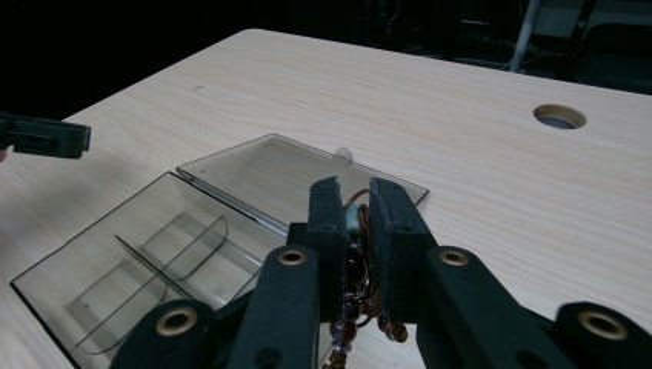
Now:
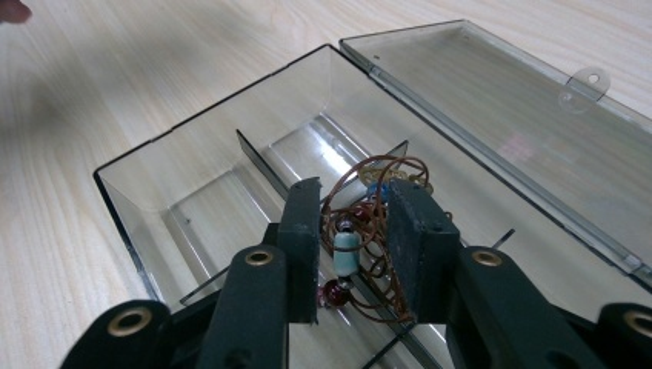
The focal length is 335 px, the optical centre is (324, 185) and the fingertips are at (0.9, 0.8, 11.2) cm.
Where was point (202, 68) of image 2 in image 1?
[95, 203]
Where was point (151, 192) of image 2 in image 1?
[55, 293]
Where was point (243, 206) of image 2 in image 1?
[129, 287]
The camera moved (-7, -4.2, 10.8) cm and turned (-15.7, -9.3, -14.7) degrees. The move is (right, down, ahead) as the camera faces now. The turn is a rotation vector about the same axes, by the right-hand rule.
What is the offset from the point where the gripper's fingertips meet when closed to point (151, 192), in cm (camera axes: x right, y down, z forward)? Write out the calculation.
Match in image 1: (55, 293)
Lens distortion: small
With the camera's turn undone = (55, 293) rotated by (15.7, 9.3, 14.7) degrees = (134, 137)
Shift in y = 137 - 192 = -55 px
Pixels from centre = 137 - 185 = -48 px
Depth = (focal length × move down - pixels from centre × move ahead) / shift = (335 × (-4.2) - (-48) × 10.8) / (-55) = (-1407 - (-518.4)) / (-55) = -888.6 / (-55) = 16.2 cm
Right of the camera = (x - centre x) × depth / focal length = (151 - 324) × 16.2 / 335 = -8.4 cm
Down from the camera = (y - centre y) × depth / focal length = (192 - 185) × 16.2 / 335 = 0.3 cm
From the fingertips = (right, down, depth) - fingertips = (-8.4, 0.3, 16.2) - (0.9, 0.8, 11.2) = (-9.3, -0.5, 5.0) cm
Between the fingers? no
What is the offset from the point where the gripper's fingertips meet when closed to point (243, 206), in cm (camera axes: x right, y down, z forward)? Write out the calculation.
Match in image 1: (129, 287)
Lens distortion: small
With the camera's turn undone = (129, 287) rotated by (15.7, 9.3, 14.7) degrees = (193, 149)
Shift in y = 149 - 206 = -57 px
Pixels from centre = 149 - 185 = -36 px
Depth = (focal length × move down - pixels from centre × move ahead) / shift = (335 × (-4.2) - (-36) × 10.8) / (-57) = (-1407 - (-388.8)) / (-57) = -1018.2 / (-57) = 17.9 cm
Right of the camera = (x - centre x) × depth / focal length = (243 - 324) × 17.9 / 335 = -4.3 cm
Down from the camera = (y - centre y) × depth / focal length = (206 - 185) × 17.9 / 335 = 1.1 cm
From the fingertips = (right, down, depth) - fingertips = (-4.3, 1.1, 17.9) - (0.9, 0.8, 11.2) = (-5.2, 0.3, 6.7) cm
Between the fingers? no
